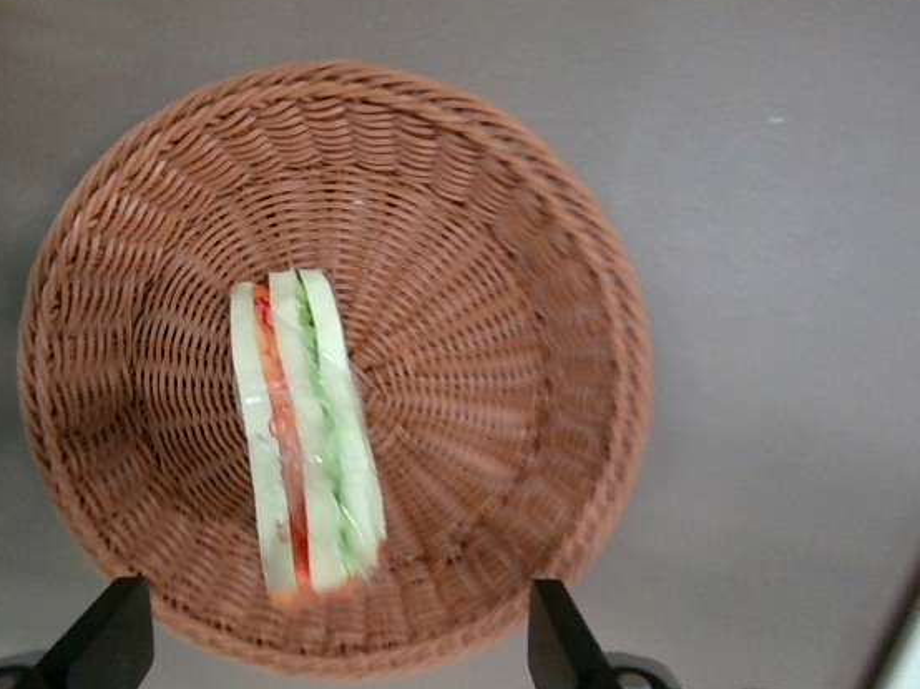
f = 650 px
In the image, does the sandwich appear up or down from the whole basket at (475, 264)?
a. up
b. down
b.
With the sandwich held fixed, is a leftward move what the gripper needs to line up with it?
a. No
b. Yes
b.
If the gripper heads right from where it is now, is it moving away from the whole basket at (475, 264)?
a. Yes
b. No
b.
